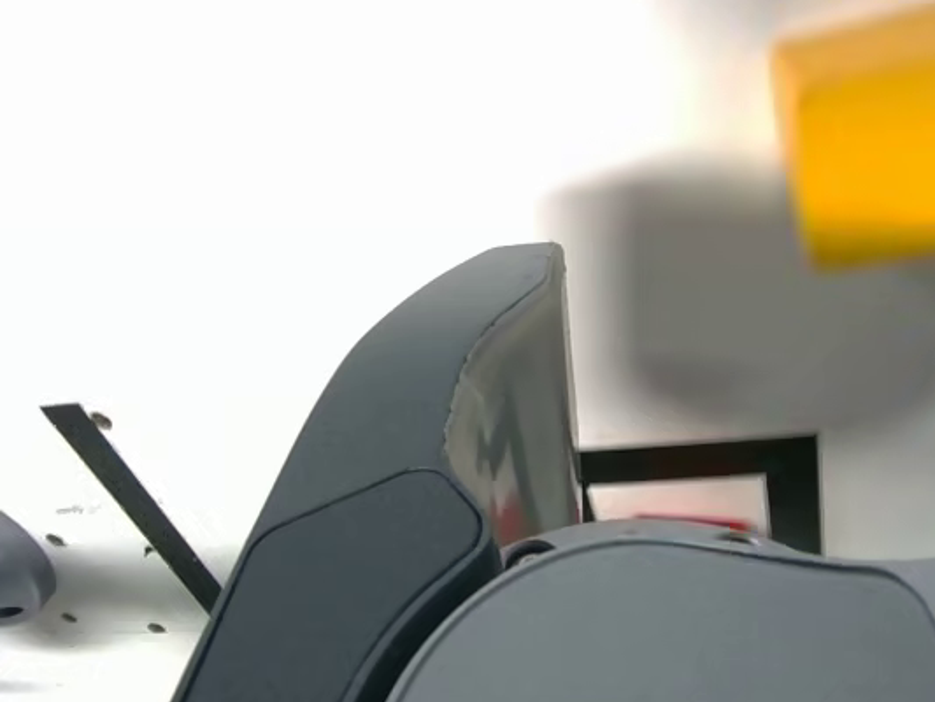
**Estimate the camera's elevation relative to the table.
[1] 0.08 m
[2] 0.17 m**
2

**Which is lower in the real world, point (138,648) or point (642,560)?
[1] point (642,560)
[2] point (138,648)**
2

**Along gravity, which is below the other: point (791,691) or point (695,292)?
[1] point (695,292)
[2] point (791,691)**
1

